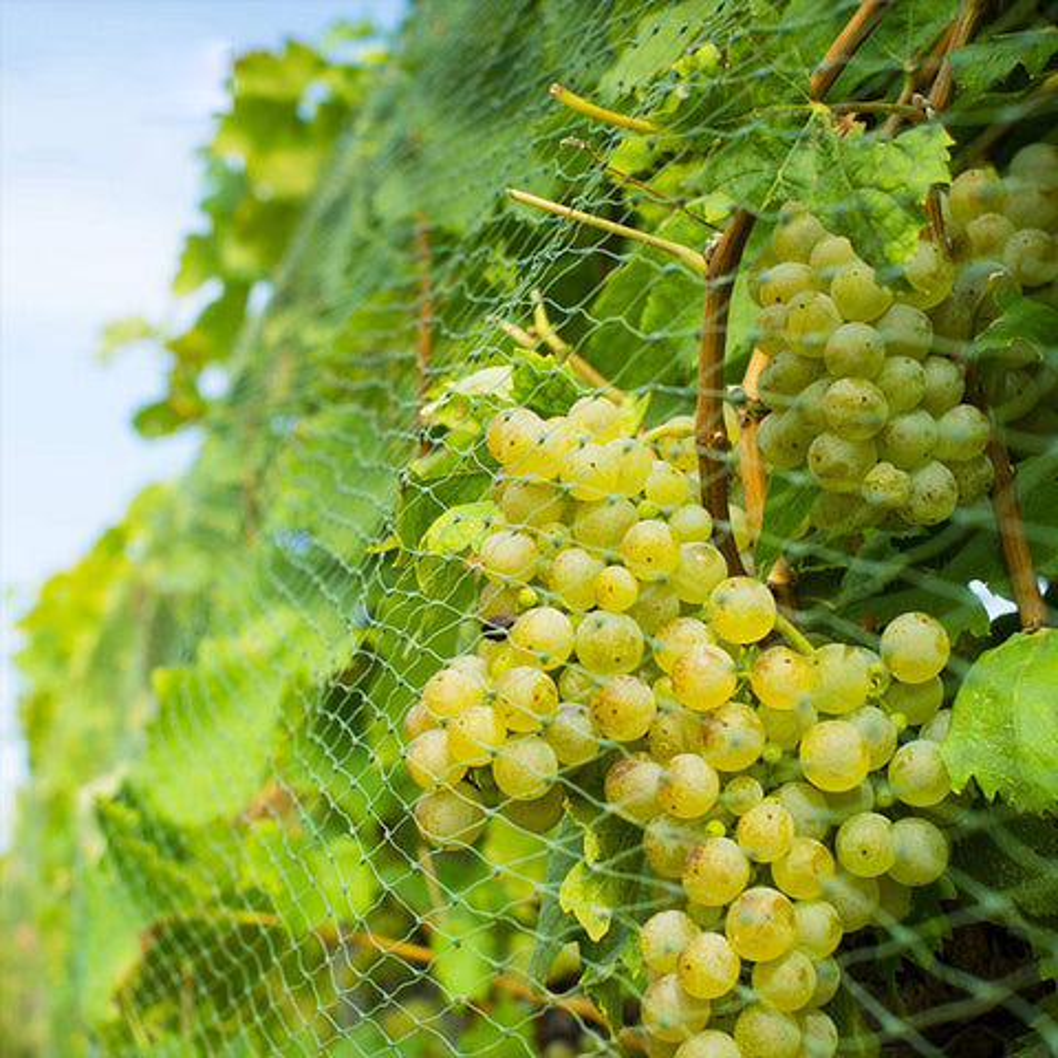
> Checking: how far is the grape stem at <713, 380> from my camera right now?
It's 345 mm away.
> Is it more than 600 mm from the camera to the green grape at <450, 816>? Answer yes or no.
No
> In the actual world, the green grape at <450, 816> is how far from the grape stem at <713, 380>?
That's roughly 106 mm.
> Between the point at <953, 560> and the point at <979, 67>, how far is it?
Around 105 mm.
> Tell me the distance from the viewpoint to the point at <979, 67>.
Approximately 347 mm.
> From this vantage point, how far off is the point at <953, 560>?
337 mm, roughly.
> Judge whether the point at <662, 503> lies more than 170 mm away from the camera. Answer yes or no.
Yes
